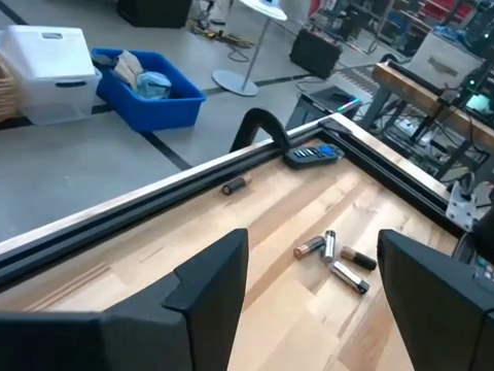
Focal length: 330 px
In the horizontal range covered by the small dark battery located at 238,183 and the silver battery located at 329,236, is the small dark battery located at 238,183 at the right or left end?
left

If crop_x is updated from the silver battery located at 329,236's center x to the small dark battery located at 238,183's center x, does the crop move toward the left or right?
left

